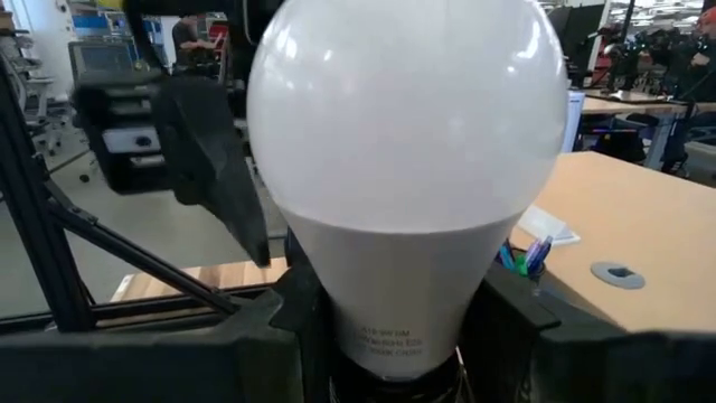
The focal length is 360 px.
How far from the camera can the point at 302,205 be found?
0.062 metres

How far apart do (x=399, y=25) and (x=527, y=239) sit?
2.367 feet

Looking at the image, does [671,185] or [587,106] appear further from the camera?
[587,106]

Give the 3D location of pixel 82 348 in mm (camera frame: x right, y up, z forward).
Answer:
(-27, -15, 35)

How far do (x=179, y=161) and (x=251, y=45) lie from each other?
58 mm

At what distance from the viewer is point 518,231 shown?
2.369ft

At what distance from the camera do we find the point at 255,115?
0.064m

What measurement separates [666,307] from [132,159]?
2.217ft

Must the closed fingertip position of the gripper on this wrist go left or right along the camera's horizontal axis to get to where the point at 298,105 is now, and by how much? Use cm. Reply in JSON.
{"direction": "left", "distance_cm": 2.0}

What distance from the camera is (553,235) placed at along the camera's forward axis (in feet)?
2.238

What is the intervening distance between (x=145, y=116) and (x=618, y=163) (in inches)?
53.31

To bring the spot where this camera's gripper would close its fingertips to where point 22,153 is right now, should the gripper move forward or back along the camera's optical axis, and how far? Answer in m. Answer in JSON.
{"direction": "forward", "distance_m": 0.326}

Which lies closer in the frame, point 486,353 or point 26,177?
point 486,353

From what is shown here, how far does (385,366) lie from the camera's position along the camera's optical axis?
82 millimetres

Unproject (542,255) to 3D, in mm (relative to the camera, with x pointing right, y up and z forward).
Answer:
(292, -88, 561)

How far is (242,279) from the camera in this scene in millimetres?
677

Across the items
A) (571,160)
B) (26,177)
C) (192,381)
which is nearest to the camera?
(192,381)

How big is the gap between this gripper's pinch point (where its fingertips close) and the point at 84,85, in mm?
136

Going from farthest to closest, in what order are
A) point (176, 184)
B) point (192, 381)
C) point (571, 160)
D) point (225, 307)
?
point (571, 160) → point (225, 307) → point (176, 184) → point (192, 381)

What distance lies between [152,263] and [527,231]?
669 millimetres

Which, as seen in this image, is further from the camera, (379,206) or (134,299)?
(134,299)

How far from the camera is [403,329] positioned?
2.95 inches

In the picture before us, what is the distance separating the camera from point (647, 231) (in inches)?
28.52

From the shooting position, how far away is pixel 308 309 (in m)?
0.067

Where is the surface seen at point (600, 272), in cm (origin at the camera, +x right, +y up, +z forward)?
(40.4, -12.1, 59.0)

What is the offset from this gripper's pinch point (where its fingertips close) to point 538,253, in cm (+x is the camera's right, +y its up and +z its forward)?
(27.5, -6.6, 45.0)

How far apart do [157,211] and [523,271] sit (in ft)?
8.873
